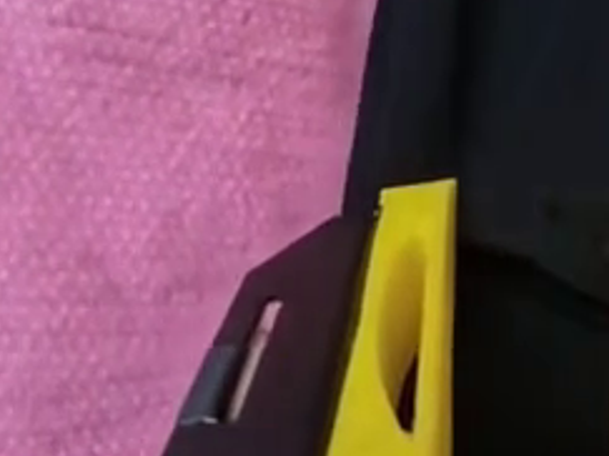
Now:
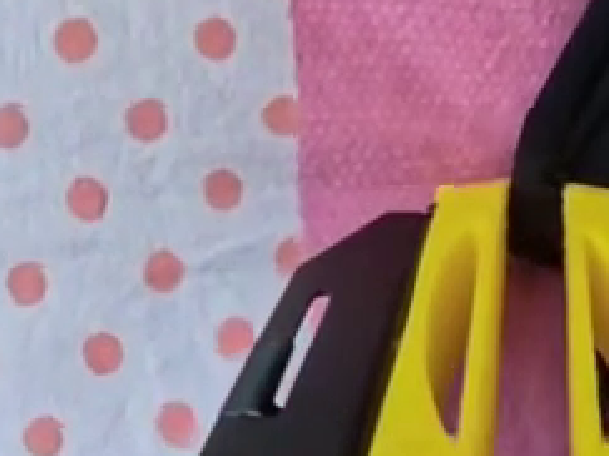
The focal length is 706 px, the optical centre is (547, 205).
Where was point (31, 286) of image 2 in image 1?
out of view
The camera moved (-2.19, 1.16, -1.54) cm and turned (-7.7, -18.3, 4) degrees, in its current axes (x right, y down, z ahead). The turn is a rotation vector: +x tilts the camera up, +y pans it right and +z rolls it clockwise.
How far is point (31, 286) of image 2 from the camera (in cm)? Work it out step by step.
Match in image 1: out of view, so can't triangulate
Depth by eye ≈ 12.3 cm
